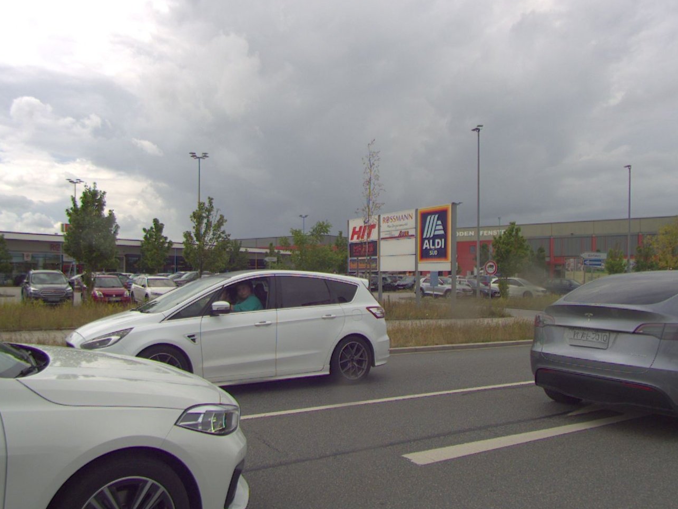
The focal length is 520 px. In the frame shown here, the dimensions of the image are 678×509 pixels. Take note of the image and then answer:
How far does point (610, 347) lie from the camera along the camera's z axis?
541 cm

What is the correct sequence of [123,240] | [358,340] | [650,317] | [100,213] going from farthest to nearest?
[123,240] > [100,213] > [358,340] > [650,317]

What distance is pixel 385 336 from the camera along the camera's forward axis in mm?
7861

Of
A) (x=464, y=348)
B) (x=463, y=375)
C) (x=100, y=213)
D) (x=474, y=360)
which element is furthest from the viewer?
(x=100, y=213)

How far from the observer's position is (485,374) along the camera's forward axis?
28.0 ft

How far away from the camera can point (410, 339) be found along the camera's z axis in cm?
833

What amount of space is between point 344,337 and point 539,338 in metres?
2.63

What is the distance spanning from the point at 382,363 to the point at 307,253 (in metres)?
10.3

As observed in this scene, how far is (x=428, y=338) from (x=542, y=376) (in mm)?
6662

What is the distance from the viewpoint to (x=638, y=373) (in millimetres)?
5170

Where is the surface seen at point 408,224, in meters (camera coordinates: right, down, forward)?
(3.21, -1.31, 24.89)

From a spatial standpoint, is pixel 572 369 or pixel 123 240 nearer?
pixel 572 369

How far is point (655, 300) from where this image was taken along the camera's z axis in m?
5.32

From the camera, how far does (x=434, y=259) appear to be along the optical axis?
23.4 m

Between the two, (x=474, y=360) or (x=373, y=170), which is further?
(x=373, y=170)

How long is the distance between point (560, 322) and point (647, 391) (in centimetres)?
104

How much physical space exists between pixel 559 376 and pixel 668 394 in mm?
985

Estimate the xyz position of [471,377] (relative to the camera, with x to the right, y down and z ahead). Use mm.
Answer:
(1984, 1793, 8034)

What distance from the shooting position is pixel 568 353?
18.6 ft

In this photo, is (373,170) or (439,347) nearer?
(439,347)

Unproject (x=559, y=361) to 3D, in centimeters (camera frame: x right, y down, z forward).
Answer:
(235, 110, 580)

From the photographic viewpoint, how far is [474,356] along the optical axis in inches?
411

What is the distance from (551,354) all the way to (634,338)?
2.71ft
